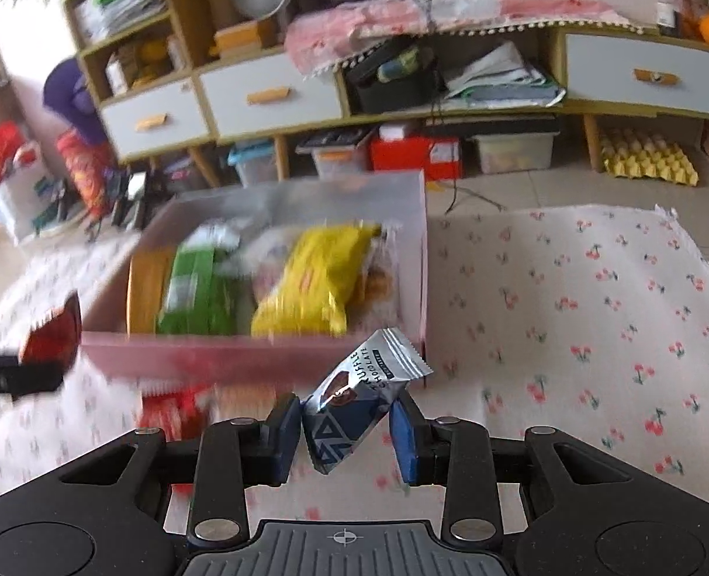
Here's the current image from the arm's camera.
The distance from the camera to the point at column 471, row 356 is 26.4 cm.
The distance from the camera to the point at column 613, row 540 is 4.7 cm.
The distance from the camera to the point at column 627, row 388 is 21.8 cm.
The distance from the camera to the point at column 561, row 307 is 27.9 cm.
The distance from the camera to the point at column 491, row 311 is 29.0 cm.
